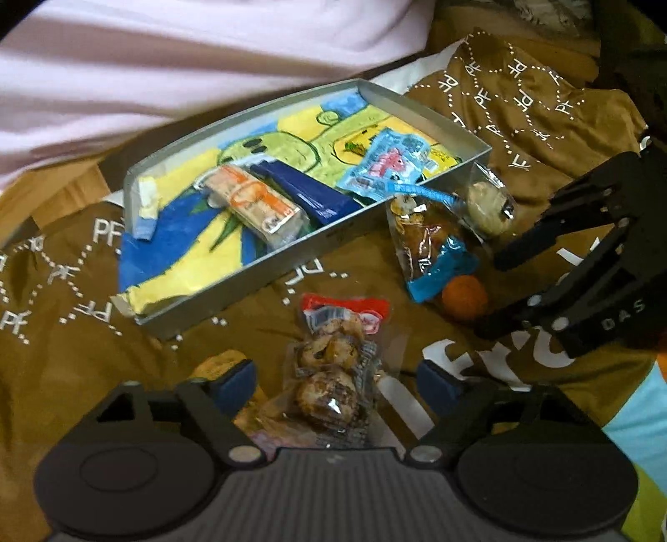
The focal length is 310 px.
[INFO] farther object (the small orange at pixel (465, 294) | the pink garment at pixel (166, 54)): The pink garment
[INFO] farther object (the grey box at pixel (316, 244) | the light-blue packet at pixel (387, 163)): The light-blue packet
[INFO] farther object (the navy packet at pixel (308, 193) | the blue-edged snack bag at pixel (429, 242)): The navy packet
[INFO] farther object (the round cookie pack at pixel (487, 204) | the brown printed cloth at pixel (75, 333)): The round cookie pack
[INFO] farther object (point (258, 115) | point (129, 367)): Point (258, 115)
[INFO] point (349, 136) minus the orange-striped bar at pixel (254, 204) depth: 0.095 meters
